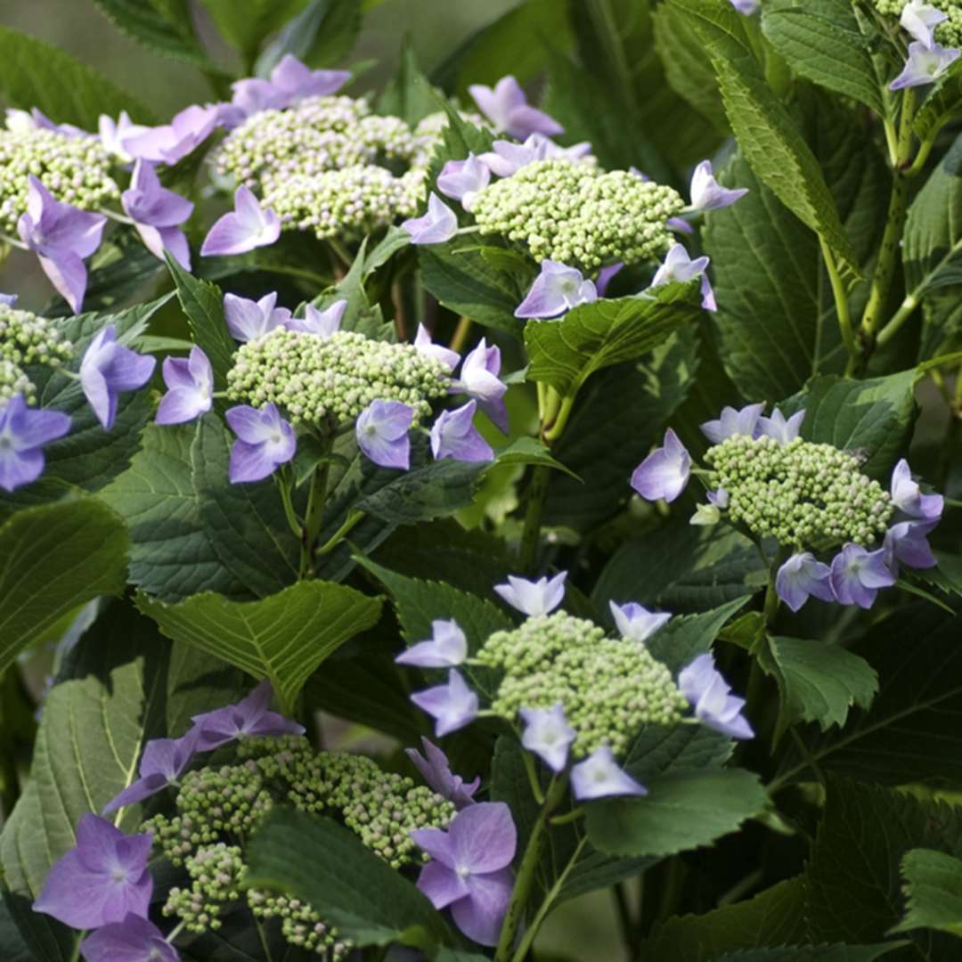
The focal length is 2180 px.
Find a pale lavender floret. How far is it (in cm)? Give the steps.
Position in the image: (470, 868)
Edge pixels: (470, 805), (474, 940)
Size in pixels = √((474 − 470)² + (940 − 805)²) = 135 px
True size ≈ 4.4 cm
Distance from the camera = focal length × true size ÷ size in pixels = 2180 × 4.4 ÷ 135 = 71.1 cm
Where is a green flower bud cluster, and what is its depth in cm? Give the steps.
Position in the image: (333, 374)
Edge pixels: (229, 372), (448, 378)
Size in pixels = √((448 − 229)² + (378 − 372)²) = 219 px
True size ≈ 7.2 cm
Distance from the camera = focal length × true size ÷ size in pixels = 2180 × 7.2 ÷ 219 = 71.7 cm
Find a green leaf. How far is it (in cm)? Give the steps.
Position in the image: (269, 629)
Edge pixels: (141, 610), (375, 622)
Size in pixels = √((375 − 141)² + (622 − 610)²) = 234 px
True size ≈ 7.8 cm
Distance from the camera = focal length × true size ÷ size in pixels = 2180 × 7.8 ÷ 234 = 72.7 cm
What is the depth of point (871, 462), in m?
0.78
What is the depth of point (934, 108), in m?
0.79
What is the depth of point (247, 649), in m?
0.73
